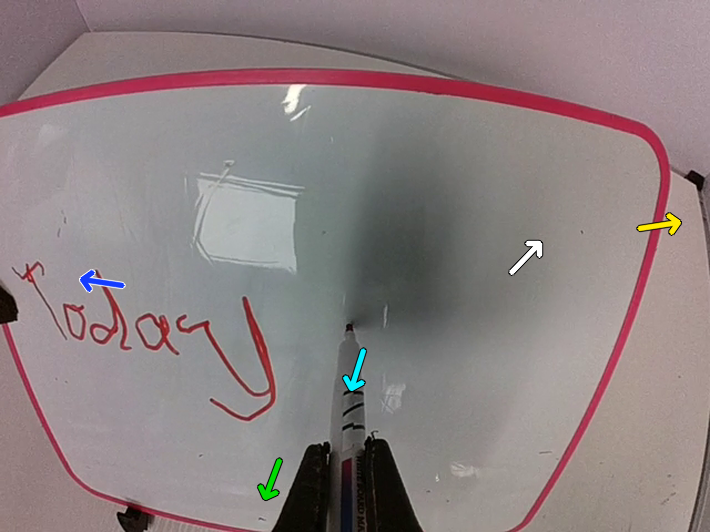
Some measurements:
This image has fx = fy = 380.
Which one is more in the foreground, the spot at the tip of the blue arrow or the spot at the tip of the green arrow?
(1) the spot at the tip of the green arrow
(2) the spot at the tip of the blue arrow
2
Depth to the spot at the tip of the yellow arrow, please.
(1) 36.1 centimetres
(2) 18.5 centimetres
1
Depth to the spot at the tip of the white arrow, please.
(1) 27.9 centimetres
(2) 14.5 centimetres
2
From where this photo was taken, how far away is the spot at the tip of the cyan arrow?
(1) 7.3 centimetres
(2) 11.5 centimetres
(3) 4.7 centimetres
2
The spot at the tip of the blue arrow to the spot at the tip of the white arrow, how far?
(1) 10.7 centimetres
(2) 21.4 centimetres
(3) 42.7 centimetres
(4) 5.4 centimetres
2
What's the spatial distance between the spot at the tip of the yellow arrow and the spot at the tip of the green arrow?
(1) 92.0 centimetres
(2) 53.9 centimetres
2
